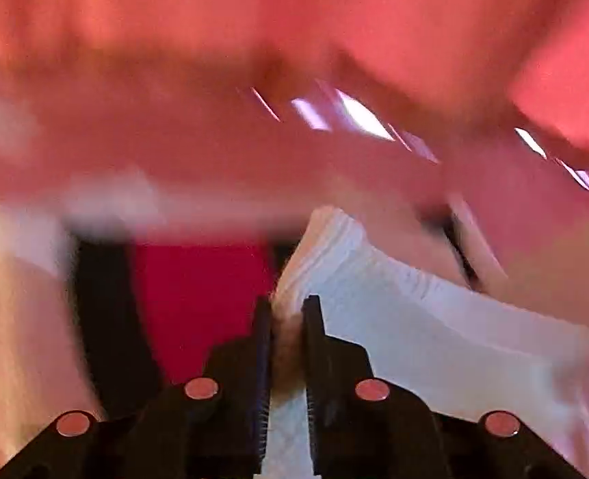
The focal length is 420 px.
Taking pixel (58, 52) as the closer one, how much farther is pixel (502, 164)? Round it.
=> about 12 in
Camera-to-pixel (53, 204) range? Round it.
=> about 12 in
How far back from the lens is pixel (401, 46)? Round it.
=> about 18 in
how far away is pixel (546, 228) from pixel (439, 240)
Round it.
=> about 11 in
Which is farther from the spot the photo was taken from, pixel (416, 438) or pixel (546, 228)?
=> pixel (546, 228)
